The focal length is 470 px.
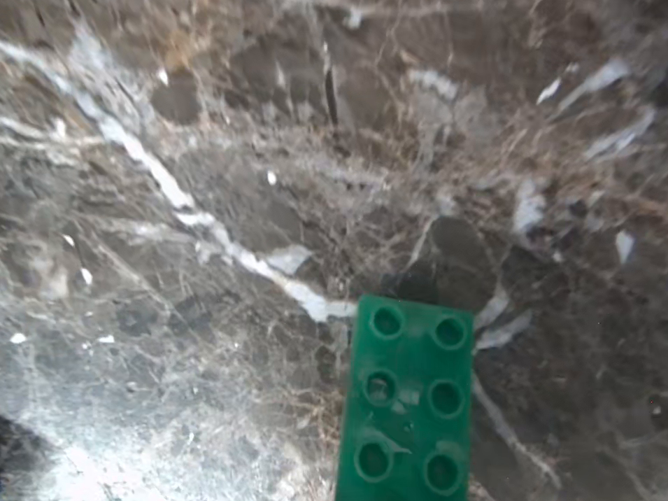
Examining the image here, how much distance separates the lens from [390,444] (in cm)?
11.3

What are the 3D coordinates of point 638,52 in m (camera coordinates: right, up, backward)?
(0.093, 0.056, -0.152)

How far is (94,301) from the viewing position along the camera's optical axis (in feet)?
0.48

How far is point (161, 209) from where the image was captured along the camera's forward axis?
149 millimetres

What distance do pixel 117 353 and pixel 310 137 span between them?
89 millimetres

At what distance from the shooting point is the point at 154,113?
15.0 centimetres

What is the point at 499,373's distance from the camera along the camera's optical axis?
14.8 cm

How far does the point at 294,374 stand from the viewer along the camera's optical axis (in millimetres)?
147

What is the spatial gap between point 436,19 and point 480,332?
3.62 inches

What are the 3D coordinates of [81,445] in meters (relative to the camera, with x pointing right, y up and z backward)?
(-0.082, -0.059, -0.146)

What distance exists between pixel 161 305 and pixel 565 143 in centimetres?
13.5

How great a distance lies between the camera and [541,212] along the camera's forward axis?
0.15 metres

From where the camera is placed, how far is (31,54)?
0.495ft

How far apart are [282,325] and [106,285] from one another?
58 mm

